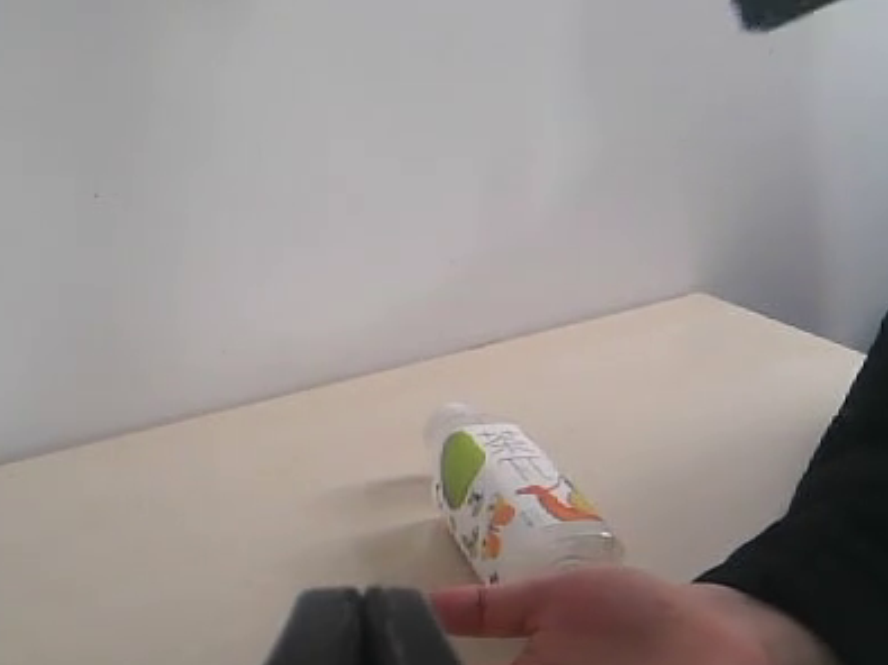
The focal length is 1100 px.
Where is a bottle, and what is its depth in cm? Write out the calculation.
Pixel: (511, 495)
Edges: (459, 548), (556, 465)
Apparent size = sqrt((556 - 459)^2 + (548 - 465)^2) = 128 px
Physical size: about 7.0 cm
Depth = focal length * physical size / apparent size = 1100 * 7.0 / 128 = 60.2 cm
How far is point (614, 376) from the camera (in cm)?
88.0
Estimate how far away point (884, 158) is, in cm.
119.7
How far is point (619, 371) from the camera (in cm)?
88.6
